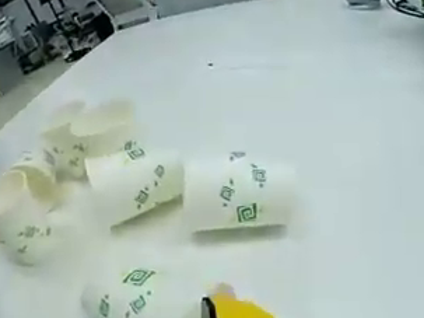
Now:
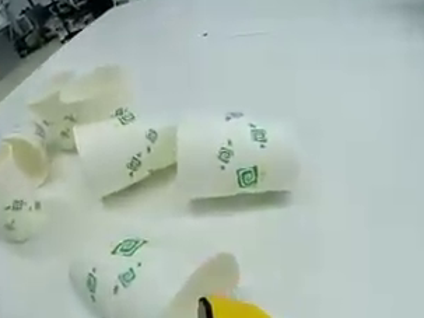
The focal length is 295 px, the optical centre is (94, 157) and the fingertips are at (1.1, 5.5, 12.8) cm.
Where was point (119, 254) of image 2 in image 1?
[130, 282]
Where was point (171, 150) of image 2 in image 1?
[178, 185]
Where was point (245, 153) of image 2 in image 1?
[245, 192]
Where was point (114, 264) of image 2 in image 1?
[125, 291]
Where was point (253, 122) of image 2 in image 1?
[255, 162]
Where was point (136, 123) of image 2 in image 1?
[145, 159]
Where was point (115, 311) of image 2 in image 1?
out of view
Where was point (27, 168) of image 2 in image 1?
[38, 195]
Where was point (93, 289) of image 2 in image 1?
[105, 314]
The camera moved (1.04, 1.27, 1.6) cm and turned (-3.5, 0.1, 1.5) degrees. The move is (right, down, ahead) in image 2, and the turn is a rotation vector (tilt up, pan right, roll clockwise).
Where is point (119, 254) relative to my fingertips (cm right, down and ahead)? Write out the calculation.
In image 1: (130, 282)
Lens distortion: too large to triangulate
Depth by eye ≈ 15.5 cm
Right of the camera ≈ 1.3 cm
Down from the camera ≈ 5.3 cm
From the fingertips = (right, down, depth) - fingertips = (1.3, 5.3, 15.5) - (1.1, 5.5, 12.8) = (0.2, -0.2, 2.7) cm
Would the fingertips close on that exact spot? no
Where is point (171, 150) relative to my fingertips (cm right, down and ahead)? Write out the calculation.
In image 1: (178, 185)
Lens distortion: small
Corrected for the turn = (178, 185) rotated by (3.5, -0.1, -1.5) degrees = (178, 165)
Parallax in y = 165 - 150 = 15 px
Pixels from centre = 165 - 157 = 8 px
Depth = (focal length · move down - pixels from centre · move ahead) / parallax = (295 · 1.27 - 8 · 1.6) / 15 = (374.65 - 12.8) / 15 = 361.85 / 15 = 24.1 cm
Right of the camera = (x - centre x) · depth / focal length = (171 - 94) · 24.1 / 295 = 6.3 cm
Down from the camera = (y - centre y) · depth / focal length = (150 - 157) · 24.1 / 295 = -0.6 cm
From the fingertips = (right, down, depth) - fingertips = (6.3, -0.6, 24.1) - (1.1, 5.5, 12.8) = (5.2, -6.1, 11.3) cm
Would the fingertips close on that exact spot? no
